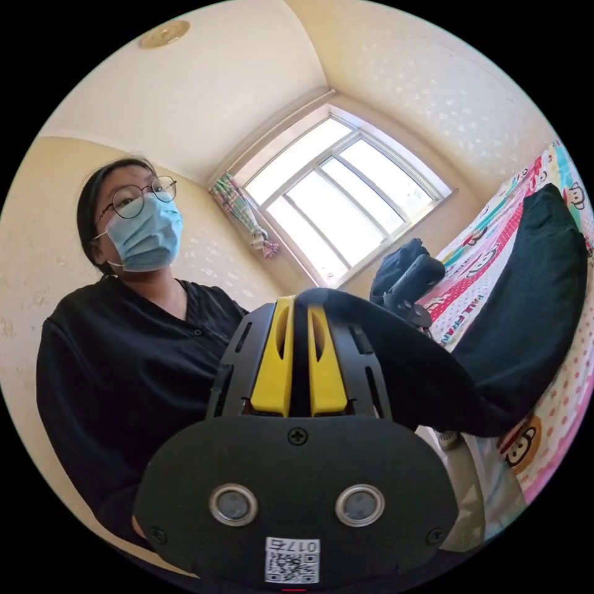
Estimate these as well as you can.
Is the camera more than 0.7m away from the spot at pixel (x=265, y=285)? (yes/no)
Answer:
Yes.
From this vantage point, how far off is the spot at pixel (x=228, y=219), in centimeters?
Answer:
~202cm.
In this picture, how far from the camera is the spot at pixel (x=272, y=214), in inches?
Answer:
~83in.
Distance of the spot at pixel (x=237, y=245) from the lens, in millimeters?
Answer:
~1775mm.
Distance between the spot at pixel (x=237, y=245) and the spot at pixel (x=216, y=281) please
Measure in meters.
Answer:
~0.80m.
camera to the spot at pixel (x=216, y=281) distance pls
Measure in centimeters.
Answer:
~113cm.
